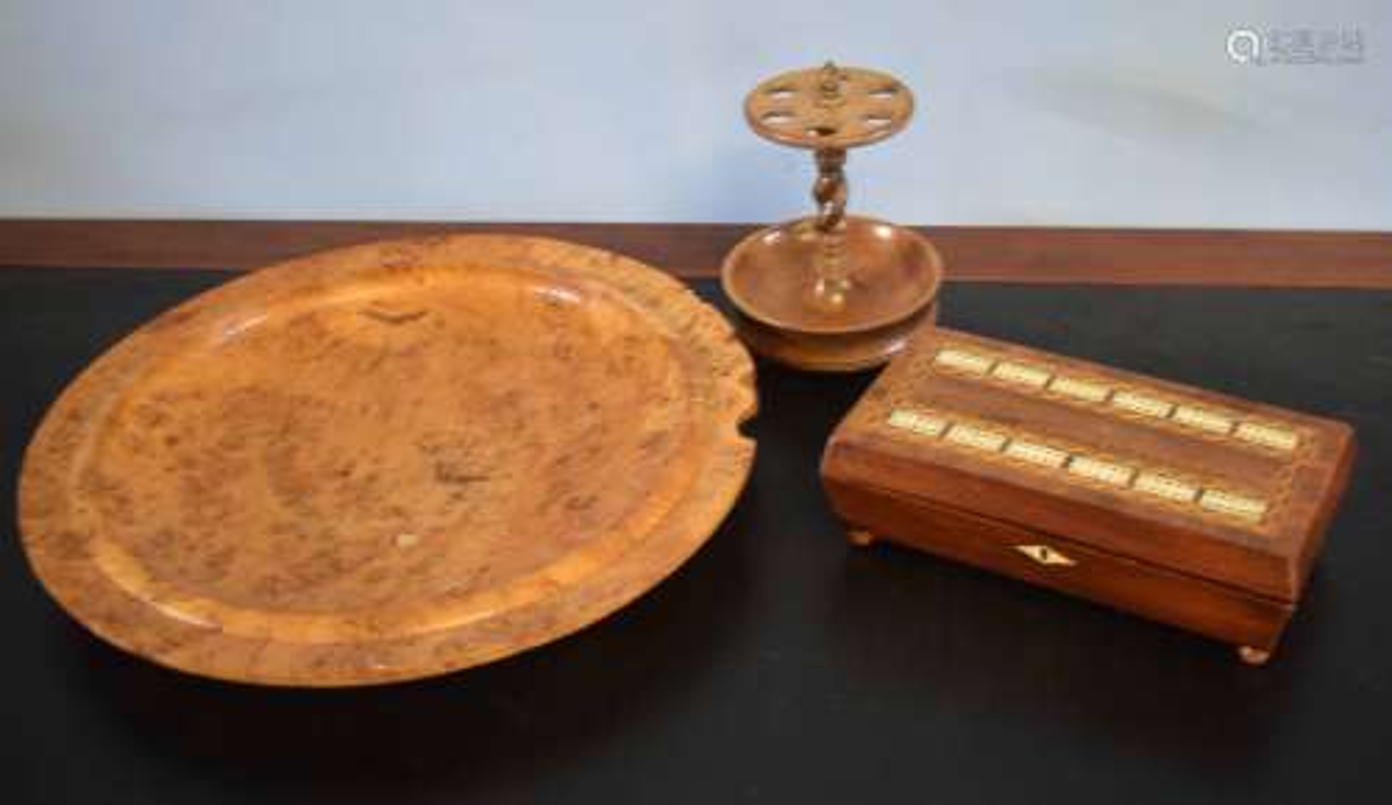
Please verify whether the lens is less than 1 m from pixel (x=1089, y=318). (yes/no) No
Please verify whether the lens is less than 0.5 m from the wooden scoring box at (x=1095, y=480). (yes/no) No
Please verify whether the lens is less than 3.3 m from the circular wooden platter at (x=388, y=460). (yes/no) Yes
